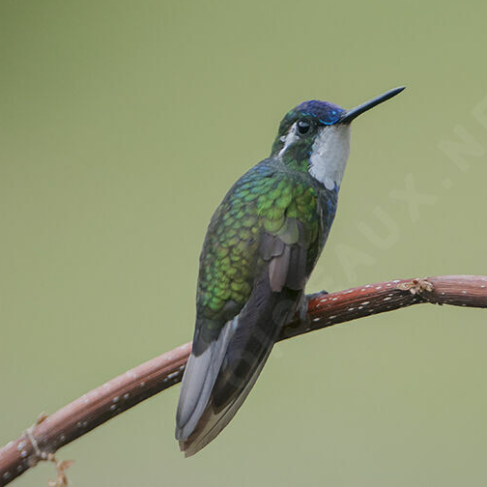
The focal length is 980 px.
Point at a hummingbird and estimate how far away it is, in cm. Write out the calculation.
Location: (262, 264)
Edge pixels: (184, 449), (329, 104)
Span in the image = √((329 - 184)² + (449 - 104)²) = 374 px
Physical span ≈ 9.4 cm
Distance = focal length × physical span / span in the image = 980 × 9.4 / 374 = 24.6 cm
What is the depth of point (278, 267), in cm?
24.4
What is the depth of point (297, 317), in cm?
23.9
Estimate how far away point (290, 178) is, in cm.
26.3
